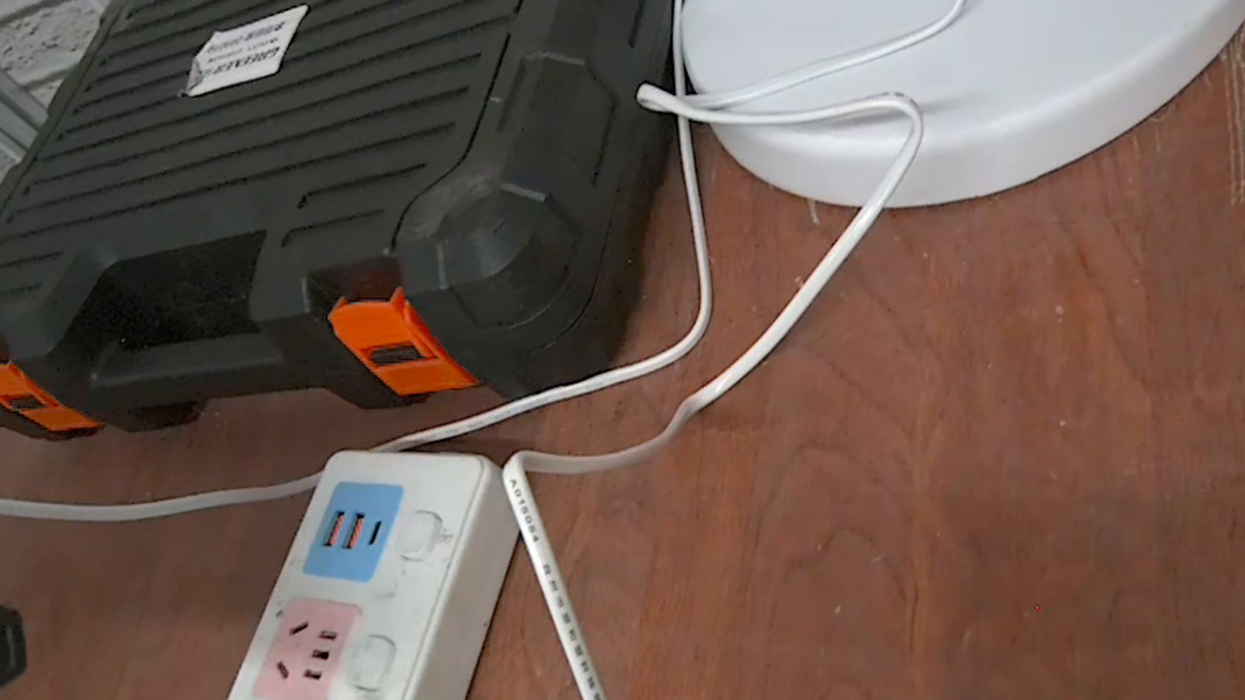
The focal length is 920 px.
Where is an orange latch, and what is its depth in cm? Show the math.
Location: (388, 339)
Edge pixels: (359, 300), (436, 392)
Apparent size = sqrt((436 - 359)**2 + (392 - 300)**2) = 120 px
Actual size ~ 4.1 cm
Distance from the camera = focal length * actual size / apparent size = 920 * 4.1 / 120 = 31.4 cm
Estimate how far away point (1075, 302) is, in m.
0.277
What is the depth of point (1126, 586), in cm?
23.5
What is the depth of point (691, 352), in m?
0.330
